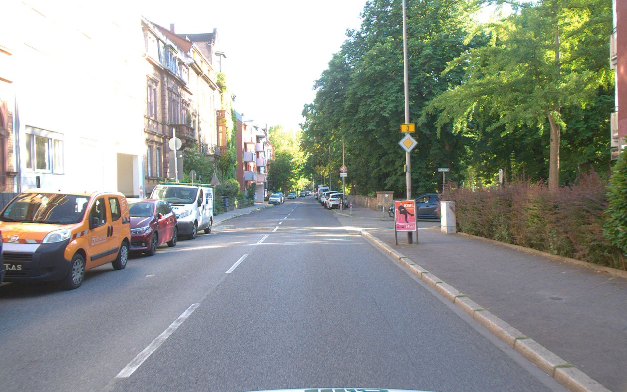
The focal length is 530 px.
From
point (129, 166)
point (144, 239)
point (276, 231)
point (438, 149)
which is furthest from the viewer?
point (438, 149)

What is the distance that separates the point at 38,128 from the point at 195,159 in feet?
63.3

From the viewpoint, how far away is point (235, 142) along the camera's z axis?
69652mm

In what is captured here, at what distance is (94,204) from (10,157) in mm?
9472

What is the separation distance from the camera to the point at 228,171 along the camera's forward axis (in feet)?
198

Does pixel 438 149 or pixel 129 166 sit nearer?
pixel 129 166

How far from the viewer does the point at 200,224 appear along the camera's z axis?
20433 mm

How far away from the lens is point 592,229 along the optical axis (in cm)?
922

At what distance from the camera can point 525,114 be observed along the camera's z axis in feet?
70.9

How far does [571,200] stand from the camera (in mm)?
9805

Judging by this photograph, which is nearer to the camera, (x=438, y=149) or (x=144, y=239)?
(x=144, y=239)

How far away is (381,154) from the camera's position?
143 ft

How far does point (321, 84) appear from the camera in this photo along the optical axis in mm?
42568

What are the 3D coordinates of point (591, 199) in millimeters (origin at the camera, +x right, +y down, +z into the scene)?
(4788, 117, 9236)

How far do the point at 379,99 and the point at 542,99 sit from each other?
15.4 m

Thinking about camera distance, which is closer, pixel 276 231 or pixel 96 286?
pixel 96 286

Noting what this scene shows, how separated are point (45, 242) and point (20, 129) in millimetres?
11113

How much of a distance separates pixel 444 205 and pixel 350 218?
49.5ft

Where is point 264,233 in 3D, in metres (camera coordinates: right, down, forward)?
(-2.16, 1.55, 21.11)

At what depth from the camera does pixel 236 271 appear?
10474mm

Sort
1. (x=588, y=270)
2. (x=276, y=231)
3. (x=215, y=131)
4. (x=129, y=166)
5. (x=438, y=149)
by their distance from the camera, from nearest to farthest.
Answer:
(x=588, y=270), (x=276, y=231), (x=129, y=166), (x=438, y=149), (x=215, y=131)

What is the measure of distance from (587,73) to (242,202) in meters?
42.9

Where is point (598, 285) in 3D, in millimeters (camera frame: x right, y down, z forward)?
(4220, 1329, 7941)
